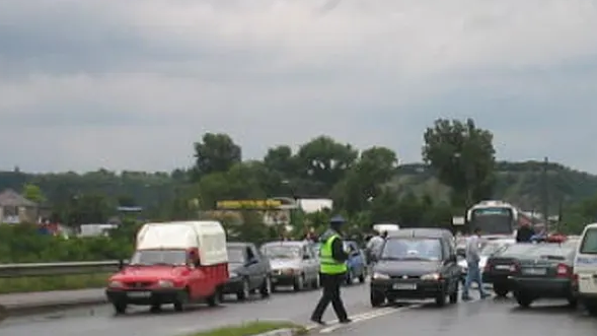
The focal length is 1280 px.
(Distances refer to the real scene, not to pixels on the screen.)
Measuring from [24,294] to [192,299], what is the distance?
5199 millimetres

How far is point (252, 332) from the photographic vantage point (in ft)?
62.3

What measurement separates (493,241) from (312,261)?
11095mm

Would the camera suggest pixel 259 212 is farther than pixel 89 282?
Yes

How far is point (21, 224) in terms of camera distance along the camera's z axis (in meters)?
43.3

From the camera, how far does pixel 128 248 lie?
46244 millimetres

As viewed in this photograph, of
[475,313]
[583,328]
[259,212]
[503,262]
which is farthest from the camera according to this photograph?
[259,212]

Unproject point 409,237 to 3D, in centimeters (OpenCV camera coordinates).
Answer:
(275, 170, 3141)

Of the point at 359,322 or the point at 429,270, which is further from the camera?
the point at 429,270

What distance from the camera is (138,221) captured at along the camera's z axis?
5645 cm

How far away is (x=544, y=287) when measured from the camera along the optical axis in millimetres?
29272

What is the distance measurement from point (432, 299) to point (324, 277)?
35.2 feet

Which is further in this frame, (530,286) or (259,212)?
(259,212)

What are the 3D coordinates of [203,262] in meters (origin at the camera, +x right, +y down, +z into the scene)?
(-2.28, 2.26, 30.69)

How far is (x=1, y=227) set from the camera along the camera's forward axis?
42700 mm

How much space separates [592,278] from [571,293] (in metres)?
2.62

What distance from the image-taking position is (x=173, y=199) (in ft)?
252

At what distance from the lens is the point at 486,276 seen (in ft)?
113

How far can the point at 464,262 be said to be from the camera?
4003cm

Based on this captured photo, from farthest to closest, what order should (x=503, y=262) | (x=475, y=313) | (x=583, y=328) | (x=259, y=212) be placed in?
(x=259, y=212)
(x=503, y=262)
(x=475, y=313)
(x=583, y=328)

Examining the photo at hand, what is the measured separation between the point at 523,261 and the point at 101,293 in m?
11.5

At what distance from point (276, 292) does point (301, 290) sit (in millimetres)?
1163

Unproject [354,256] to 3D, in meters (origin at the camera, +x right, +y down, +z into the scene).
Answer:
(2.06, 3.26, 47.25)
